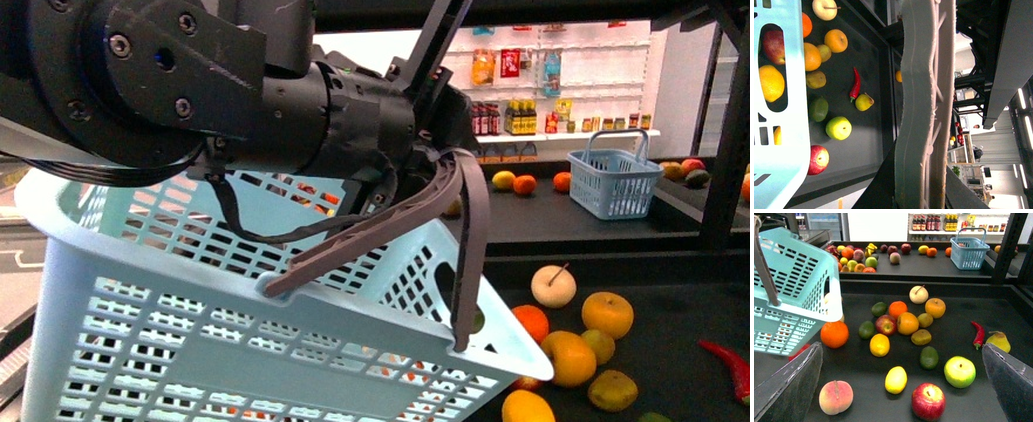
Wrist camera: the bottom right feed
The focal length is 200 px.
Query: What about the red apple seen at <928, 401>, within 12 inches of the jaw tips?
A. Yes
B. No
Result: B.
